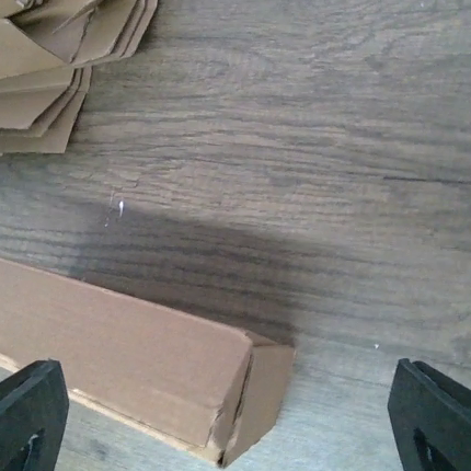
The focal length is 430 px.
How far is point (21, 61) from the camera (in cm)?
33.2
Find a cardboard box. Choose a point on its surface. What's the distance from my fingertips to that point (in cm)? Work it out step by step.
Where the fingertips would meet: at (228, 386), depth ≈ 9.5 cm
Cardboard box: at (197, 382), depth ≈ 17.1 cm
Ahead = object depth - fingertip depth = 17.1 - 9.5 = 7.6 cm
Right of the fingertips ≈ -1.1 cm
Down from the fingertips ≈ 2.6 cm
Straight-line distance = √(ahead² + right² + down²) = √(7.6² + (-1.1)² + 2.6²) = 8.1 cm
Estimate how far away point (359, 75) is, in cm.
28.1
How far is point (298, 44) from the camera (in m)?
0.30
